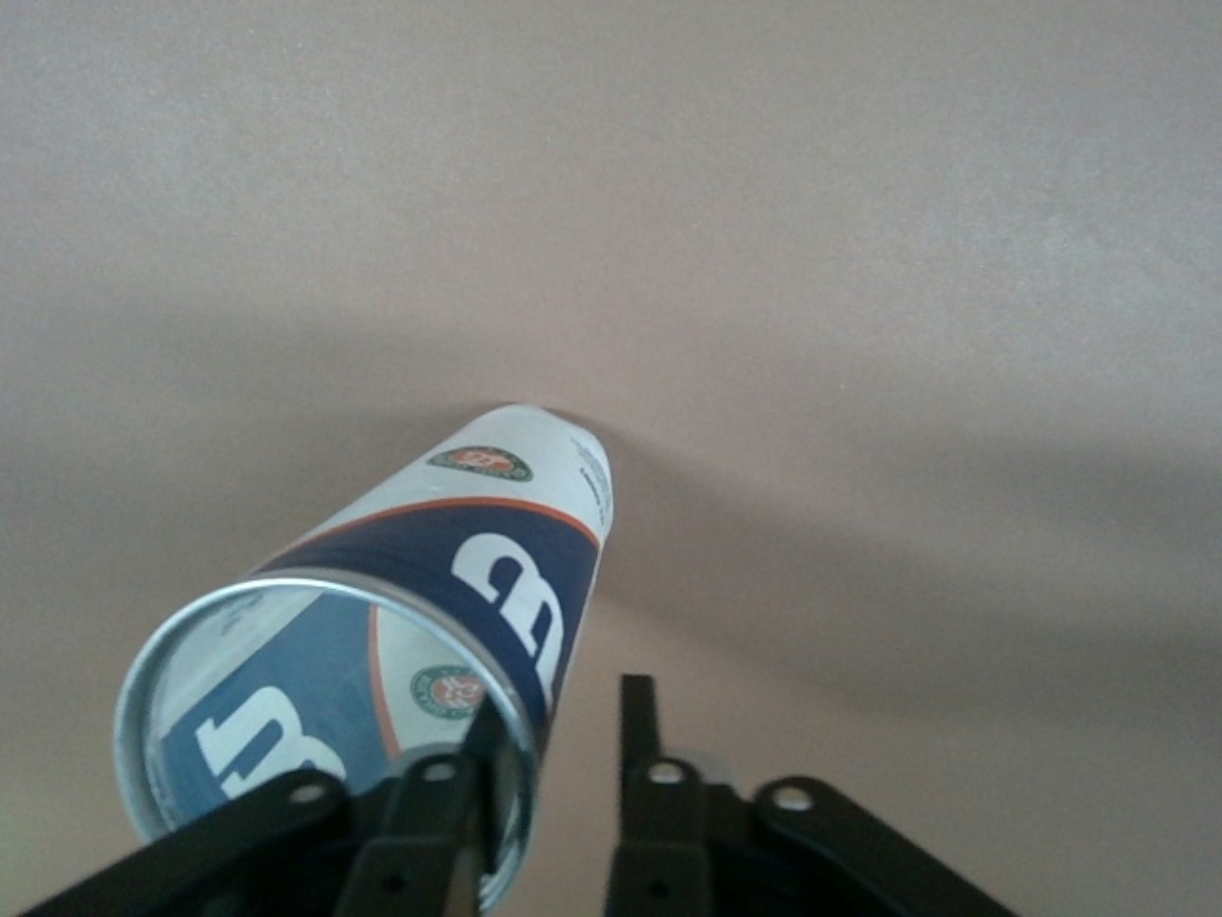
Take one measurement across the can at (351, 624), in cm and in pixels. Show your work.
True span ≈ 6.4 cm
Edge pixels: (216, 590), (561, 679)
Apparent span = √((561 - 216)² + (679 - 590)²) = 356 px
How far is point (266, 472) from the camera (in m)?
0.34
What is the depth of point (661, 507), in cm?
32.4
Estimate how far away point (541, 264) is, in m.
0.30
